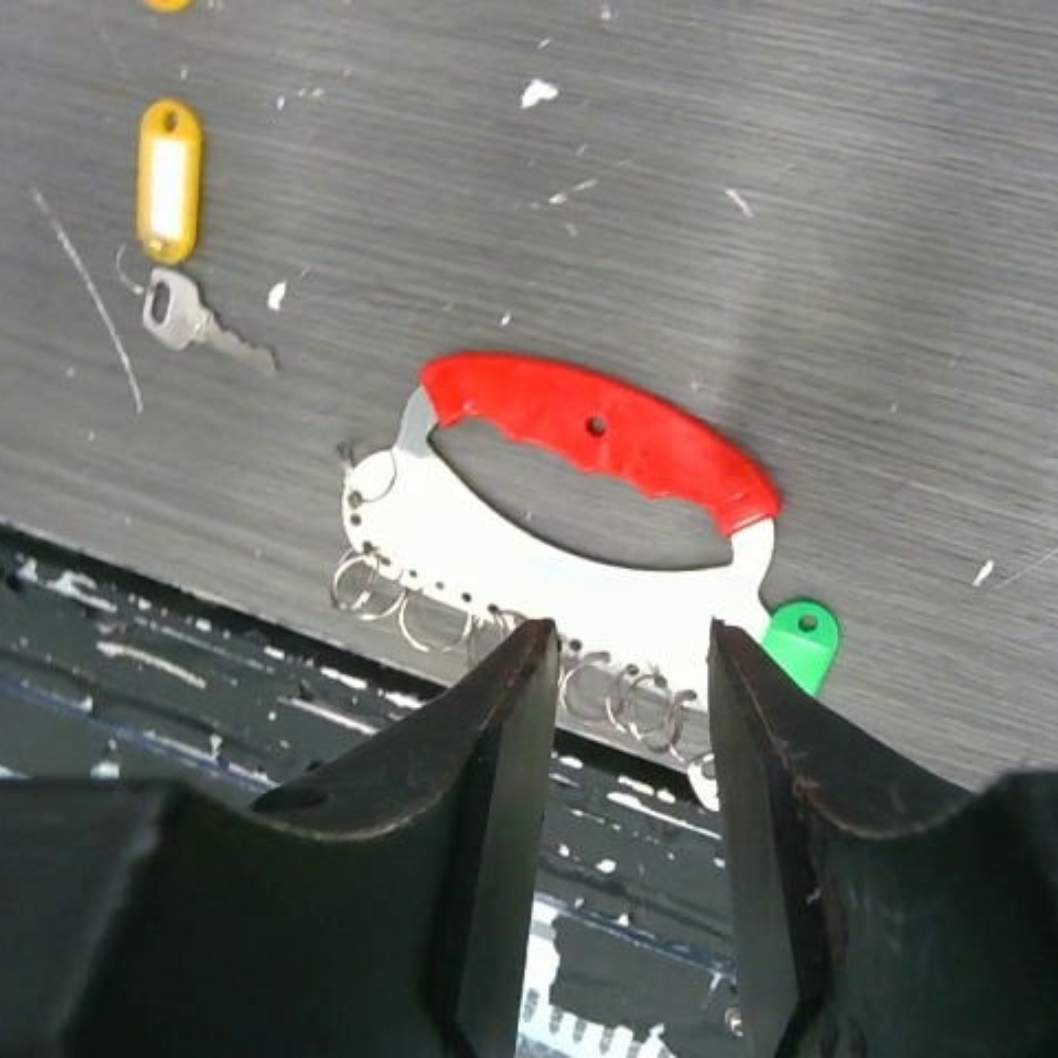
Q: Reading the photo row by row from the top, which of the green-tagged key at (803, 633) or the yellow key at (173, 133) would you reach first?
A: the yellow key
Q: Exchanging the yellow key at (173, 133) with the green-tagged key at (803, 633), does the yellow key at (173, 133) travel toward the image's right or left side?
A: right
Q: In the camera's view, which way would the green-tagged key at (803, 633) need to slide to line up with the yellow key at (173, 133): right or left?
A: left
